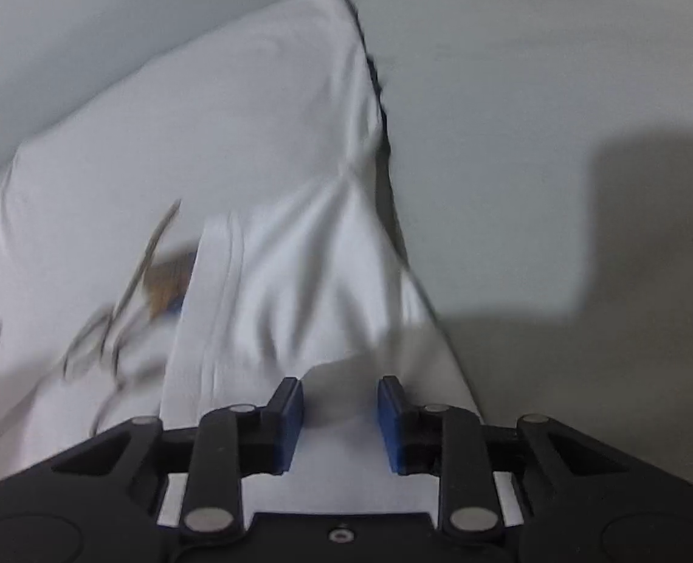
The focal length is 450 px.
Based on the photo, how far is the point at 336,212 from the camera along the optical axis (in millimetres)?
205

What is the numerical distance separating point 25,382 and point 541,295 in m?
0.277

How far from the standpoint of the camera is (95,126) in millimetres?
392

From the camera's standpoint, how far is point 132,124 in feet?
1.155

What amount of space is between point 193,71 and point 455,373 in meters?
0.352

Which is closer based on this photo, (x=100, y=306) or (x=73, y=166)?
(x=100, y=306)

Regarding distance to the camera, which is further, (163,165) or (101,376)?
(163,165)

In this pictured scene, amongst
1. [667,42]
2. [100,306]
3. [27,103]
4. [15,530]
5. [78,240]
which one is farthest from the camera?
[27,103]

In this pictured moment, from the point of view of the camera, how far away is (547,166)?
5.71 inches

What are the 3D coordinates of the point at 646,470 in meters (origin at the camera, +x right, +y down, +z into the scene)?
(0.052, 0.032, 0.061)

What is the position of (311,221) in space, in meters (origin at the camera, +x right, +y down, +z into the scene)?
(-0.016, -0.027, 0.207)

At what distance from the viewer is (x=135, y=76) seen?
0.420 metres

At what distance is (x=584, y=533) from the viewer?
4.9cm

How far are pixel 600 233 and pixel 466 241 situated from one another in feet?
0.175

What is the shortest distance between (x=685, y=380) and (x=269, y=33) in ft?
1.266

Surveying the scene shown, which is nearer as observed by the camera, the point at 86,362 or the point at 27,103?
the point at 86,362

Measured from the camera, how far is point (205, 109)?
315mm

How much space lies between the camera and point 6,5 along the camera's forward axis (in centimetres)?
37.2

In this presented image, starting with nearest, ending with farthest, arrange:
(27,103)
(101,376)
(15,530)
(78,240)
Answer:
(15,530) → (101,376) → (78,240) → (27,103)

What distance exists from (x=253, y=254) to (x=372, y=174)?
0.235 feet

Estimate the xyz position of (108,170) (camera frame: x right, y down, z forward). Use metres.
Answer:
(-0.191, -0.089, 0.324)

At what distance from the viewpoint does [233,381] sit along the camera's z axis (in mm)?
167

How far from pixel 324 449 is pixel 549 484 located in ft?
0.299
